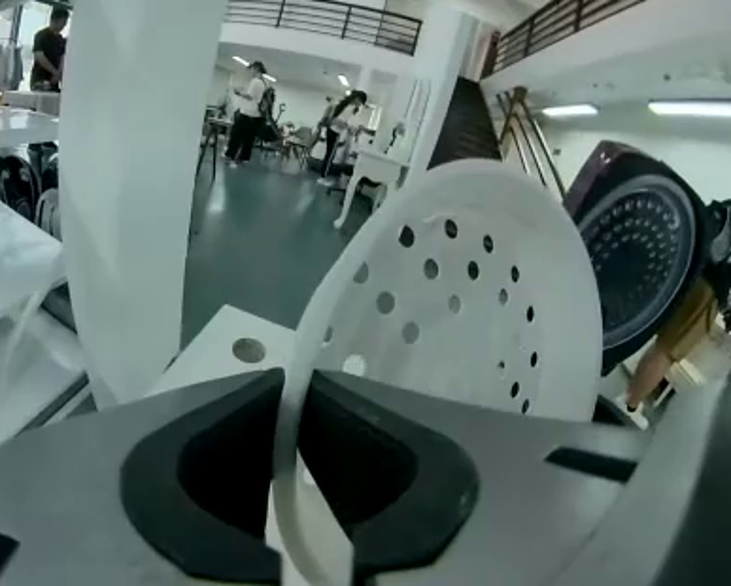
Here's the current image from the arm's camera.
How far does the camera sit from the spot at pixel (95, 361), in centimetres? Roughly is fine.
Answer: Its depth is about 58 cm.
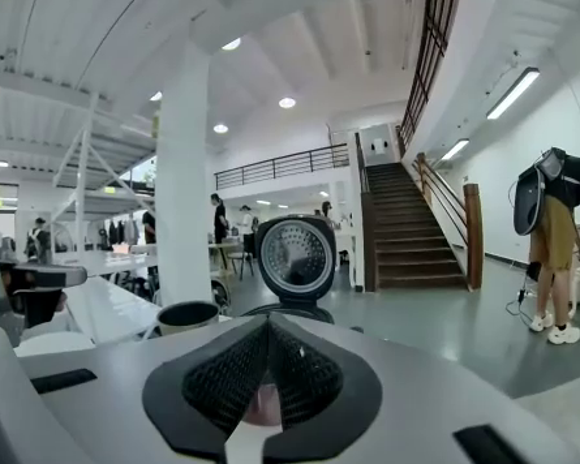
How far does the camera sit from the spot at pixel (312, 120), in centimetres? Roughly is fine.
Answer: Its depth is about 588 cm.
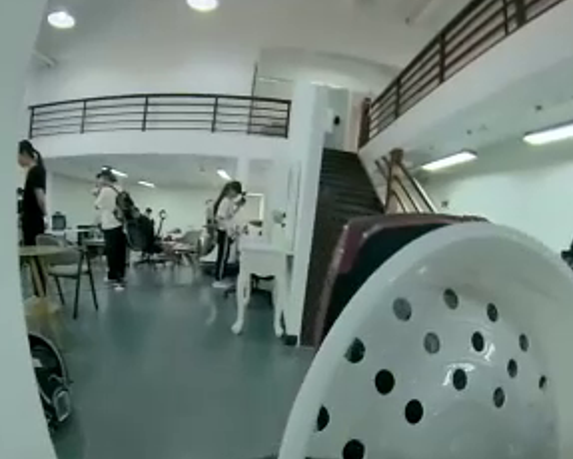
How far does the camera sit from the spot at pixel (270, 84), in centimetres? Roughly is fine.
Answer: Its depth is about 587 cm.
